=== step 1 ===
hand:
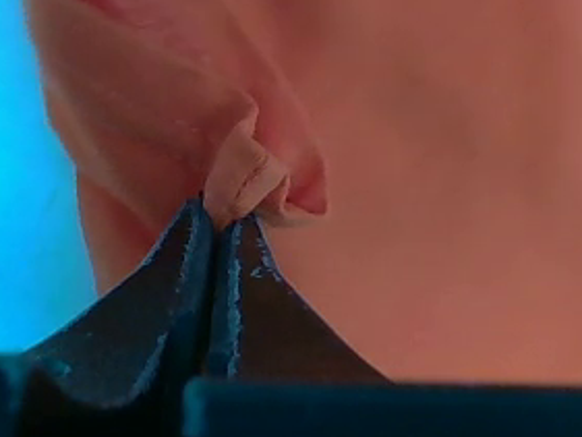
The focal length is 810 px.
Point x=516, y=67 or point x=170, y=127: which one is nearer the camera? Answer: point x=170, y=127
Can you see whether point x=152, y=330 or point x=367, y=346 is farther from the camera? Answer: point x=367, y=346
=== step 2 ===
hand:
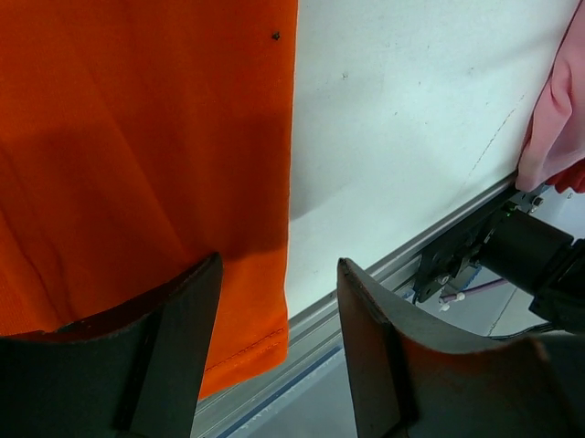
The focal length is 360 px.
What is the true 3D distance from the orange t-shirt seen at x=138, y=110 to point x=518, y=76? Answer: around 9.9 inches
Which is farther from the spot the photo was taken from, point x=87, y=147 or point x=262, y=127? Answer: point x=262, y=127
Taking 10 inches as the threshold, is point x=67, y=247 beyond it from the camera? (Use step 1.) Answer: nope
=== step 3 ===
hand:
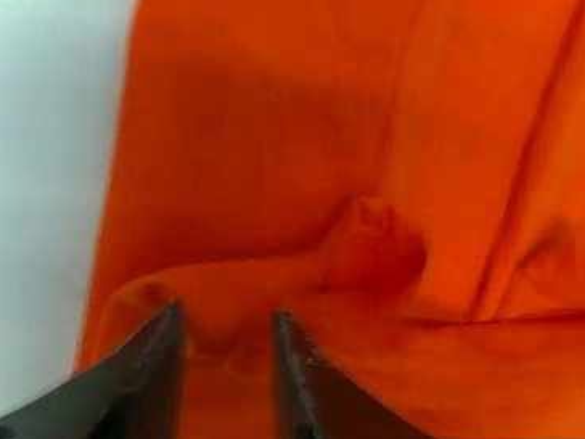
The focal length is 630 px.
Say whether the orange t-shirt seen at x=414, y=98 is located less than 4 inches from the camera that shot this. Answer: nope
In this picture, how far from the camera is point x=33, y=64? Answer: around 6.7 inches
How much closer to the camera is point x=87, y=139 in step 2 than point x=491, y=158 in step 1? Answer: 4.1 inches
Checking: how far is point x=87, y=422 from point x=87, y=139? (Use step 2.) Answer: around 2.8 inches
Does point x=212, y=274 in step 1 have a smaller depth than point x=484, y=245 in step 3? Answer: yep
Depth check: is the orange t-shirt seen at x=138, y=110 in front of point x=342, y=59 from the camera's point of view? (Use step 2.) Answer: yep
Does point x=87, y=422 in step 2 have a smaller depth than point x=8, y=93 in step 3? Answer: yep
